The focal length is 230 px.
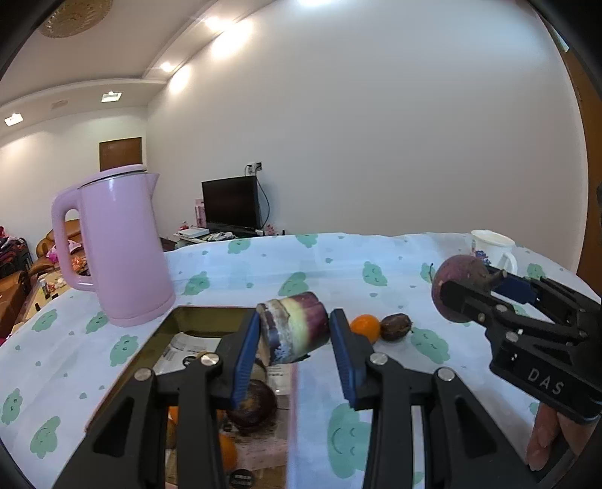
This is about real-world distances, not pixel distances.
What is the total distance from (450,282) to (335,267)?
29.4cm

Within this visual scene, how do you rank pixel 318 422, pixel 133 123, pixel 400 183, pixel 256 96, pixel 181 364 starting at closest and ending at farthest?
pixel 318 422, pixel 181 364, pixel 400 183, pixel 256 96, pixel 133 123

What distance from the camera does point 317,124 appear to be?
4.588ft

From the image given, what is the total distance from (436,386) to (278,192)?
1.807m

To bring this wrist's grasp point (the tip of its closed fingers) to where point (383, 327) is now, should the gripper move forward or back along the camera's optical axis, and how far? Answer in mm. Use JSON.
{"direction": "forward", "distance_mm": 115}

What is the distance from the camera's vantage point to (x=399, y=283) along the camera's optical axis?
37.9cm

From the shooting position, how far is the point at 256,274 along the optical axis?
1.331ft

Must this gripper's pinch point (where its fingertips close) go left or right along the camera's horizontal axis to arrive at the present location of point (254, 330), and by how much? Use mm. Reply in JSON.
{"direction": "left", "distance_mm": 19}

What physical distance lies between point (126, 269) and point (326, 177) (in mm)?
1424

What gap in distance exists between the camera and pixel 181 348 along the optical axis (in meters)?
0.233

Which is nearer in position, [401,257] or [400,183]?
[401,257]

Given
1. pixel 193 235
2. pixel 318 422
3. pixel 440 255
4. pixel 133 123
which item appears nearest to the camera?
pixel 318 422

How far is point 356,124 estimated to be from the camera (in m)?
1.249

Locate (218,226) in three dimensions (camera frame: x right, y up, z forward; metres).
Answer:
(-0.743, 0.298, 2.135)

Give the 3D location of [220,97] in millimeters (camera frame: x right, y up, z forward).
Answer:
(-756, 1622, 1842)

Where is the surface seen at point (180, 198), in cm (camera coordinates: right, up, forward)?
(-154.5, 79.2, 275.0)

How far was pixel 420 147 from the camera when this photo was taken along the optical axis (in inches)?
42.30

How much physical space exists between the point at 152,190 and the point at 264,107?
171.2cm

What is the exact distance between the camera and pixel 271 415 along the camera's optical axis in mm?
145

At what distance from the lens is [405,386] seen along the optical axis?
6.1 centimetres

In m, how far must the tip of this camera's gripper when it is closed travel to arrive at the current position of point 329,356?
0.129

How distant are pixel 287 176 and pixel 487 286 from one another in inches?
66.58

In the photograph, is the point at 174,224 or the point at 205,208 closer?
the point at 205,208

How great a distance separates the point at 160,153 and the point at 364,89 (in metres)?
3.095

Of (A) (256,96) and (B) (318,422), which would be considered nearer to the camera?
(B) (318,422)

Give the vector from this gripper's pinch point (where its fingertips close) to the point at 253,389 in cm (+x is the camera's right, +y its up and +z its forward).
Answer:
(-3.2, -6.8, 2.5)

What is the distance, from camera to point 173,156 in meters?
2.634
